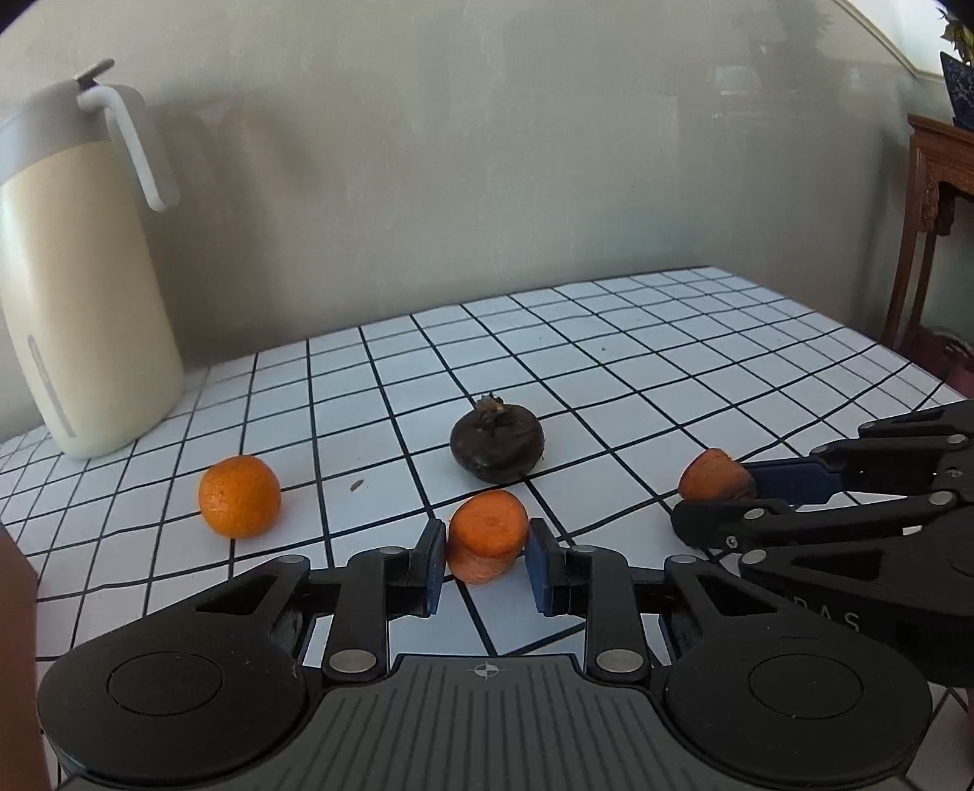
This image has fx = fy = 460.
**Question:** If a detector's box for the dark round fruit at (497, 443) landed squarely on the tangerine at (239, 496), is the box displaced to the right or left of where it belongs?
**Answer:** Left.

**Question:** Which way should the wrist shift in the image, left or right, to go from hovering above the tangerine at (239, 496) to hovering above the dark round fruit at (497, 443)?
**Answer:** Right.

